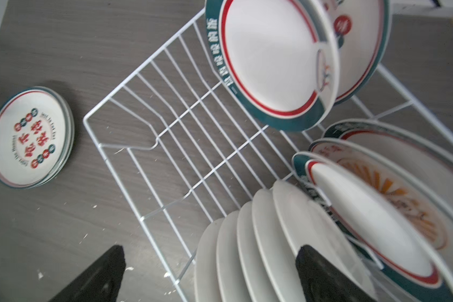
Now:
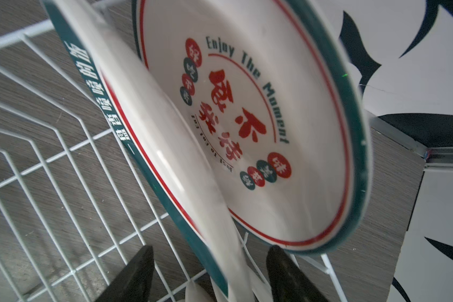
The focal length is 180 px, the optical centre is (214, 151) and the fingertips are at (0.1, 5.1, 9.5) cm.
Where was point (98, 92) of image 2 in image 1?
[216, 52]
